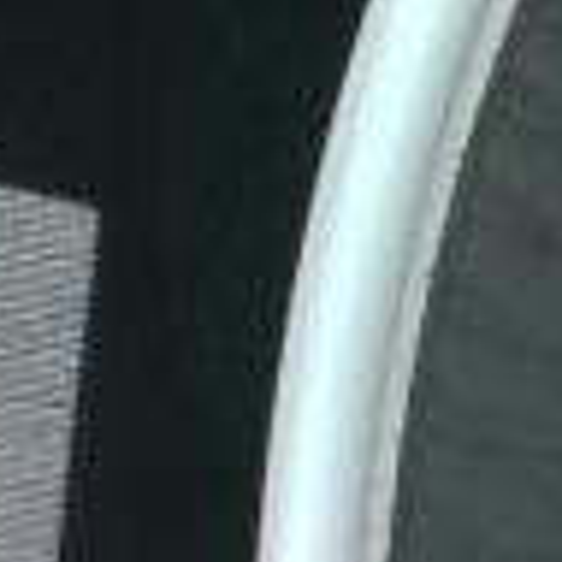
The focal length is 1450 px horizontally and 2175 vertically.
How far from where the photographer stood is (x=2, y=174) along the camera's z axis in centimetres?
39.1

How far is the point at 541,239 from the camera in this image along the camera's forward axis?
0.20 meters

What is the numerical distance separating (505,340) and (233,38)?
7.61 inches

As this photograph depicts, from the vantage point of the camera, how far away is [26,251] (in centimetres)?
39.0

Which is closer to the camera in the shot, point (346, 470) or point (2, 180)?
point (346, 470)

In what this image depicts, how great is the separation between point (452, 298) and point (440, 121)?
17mm

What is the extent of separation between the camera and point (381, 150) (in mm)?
197

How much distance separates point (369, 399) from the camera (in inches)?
7.82

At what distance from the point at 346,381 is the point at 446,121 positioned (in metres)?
0.03

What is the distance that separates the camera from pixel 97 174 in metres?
0.39

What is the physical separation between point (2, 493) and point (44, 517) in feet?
0.04

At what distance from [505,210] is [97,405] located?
0.20m

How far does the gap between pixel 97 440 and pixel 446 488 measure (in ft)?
0.65

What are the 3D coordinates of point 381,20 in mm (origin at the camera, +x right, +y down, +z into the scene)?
(14, -24, 202)

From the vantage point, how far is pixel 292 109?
15.07 inches

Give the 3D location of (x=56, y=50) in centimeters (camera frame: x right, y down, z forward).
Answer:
(-5.9, -4.1, 39.0)

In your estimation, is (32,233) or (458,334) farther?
(32,233)

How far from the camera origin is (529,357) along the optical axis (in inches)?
7.99

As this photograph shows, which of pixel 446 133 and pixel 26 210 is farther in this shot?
pixel 26 210

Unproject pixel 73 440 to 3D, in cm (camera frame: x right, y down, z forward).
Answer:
(-5.4, 2.8, 38.8)

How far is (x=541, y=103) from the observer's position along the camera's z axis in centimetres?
20.2
